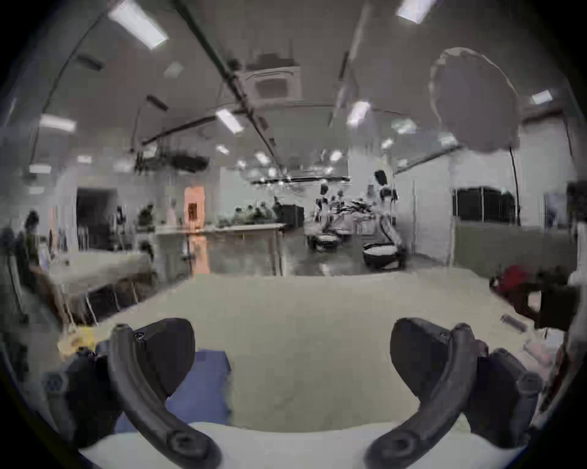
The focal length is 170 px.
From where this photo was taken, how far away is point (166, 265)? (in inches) About 81.5 in from the camera.
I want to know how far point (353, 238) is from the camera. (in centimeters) Estimated at 485.2 cm.
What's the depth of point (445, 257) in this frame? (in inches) I'd say 84.0 in.
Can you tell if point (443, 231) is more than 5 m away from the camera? no
